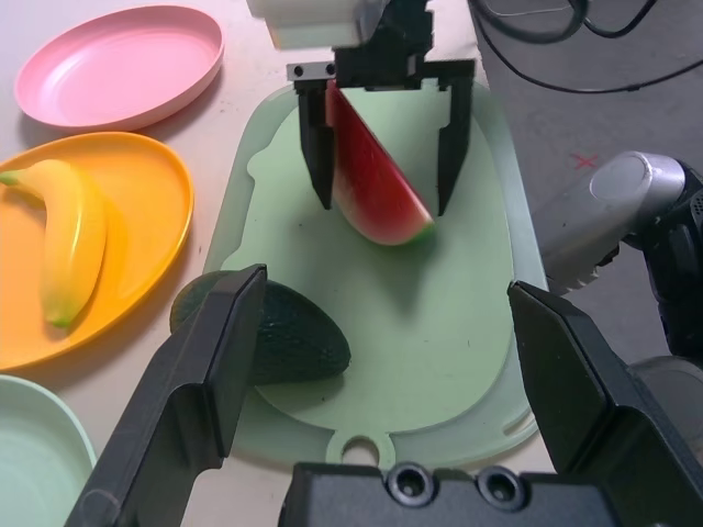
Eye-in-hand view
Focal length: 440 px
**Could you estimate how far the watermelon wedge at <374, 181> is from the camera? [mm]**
257 millimetres

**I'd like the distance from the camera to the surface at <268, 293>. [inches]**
8.3 inches

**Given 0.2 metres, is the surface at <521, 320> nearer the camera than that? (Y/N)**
Y

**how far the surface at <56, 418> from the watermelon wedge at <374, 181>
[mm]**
218 millimetres

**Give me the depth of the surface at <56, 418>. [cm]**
23.0 centimetres

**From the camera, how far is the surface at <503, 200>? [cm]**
29.1 centimetres

